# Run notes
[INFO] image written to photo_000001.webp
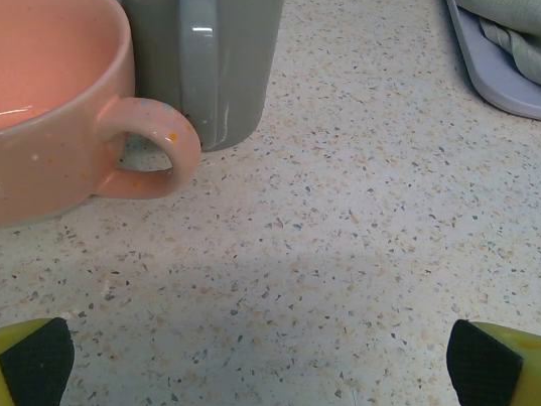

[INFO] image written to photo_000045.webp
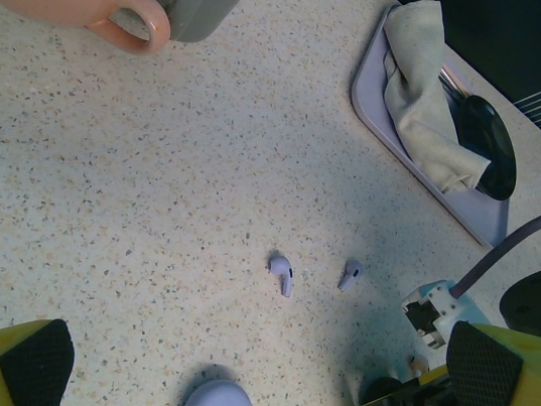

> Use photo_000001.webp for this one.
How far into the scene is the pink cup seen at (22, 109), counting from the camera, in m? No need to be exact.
Depth: 0.19 metres.
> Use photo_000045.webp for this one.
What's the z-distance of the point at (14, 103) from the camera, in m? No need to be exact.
Around 0.23 metres.
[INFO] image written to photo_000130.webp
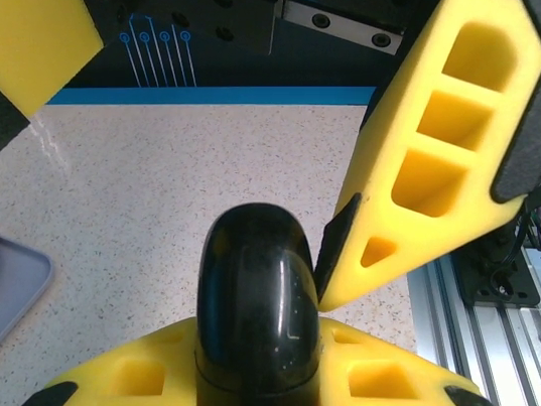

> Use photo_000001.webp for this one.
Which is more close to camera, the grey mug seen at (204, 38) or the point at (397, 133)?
I'd say the grey mug seen at (204, 38).
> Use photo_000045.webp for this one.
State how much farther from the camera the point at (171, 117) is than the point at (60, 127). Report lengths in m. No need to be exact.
0.05 metres, approximately.
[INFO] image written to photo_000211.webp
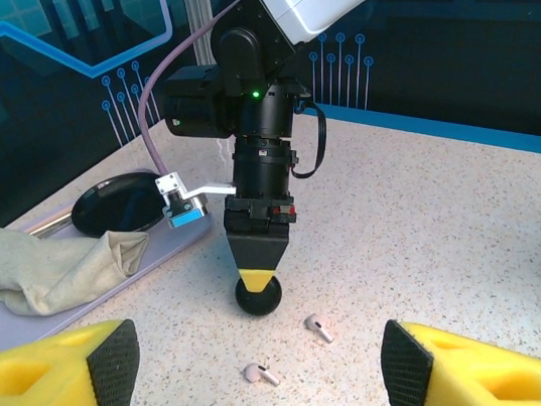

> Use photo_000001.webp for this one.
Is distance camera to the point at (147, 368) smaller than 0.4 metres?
Yes
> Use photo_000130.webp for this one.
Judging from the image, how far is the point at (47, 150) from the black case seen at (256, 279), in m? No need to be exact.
roughly 0.66 metres
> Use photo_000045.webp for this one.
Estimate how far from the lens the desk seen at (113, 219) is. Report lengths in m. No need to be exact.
The camera is 0.25 metres from the desk seen at (113, 219).
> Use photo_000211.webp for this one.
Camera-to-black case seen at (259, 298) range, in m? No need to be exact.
Approximately 0.40 metres.
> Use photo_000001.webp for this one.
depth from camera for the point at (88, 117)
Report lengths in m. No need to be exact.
The point at (88, 117) sits about 0.13 metres away.
